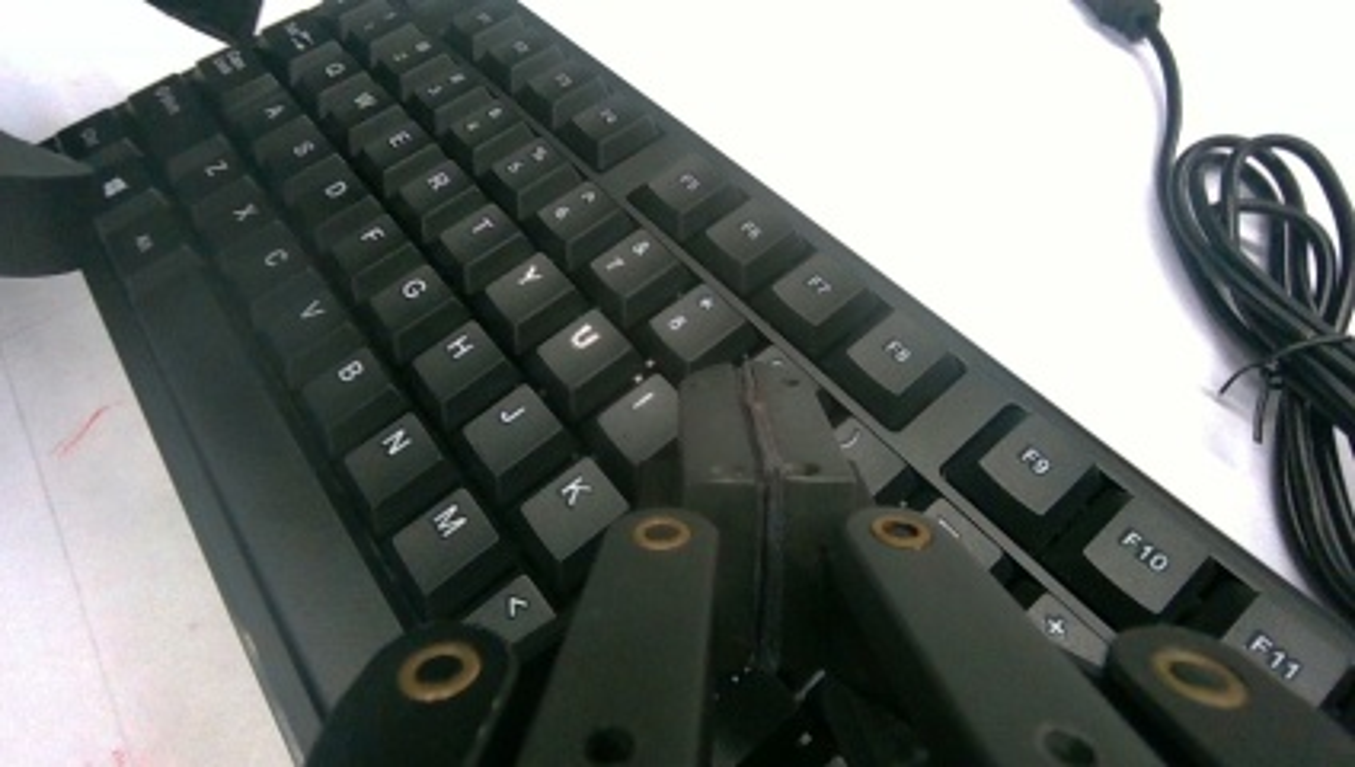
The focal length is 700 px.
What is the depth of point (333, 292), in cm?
14.6
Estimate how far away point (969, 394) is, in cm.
11.9
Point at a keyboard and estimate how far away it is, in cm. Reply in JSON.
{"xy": [439, 250], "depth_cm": 14.5}
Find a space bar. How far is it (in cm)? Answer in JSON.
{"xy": [330, 612], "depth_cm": 10.9}
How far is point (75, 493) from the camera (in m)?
0.142
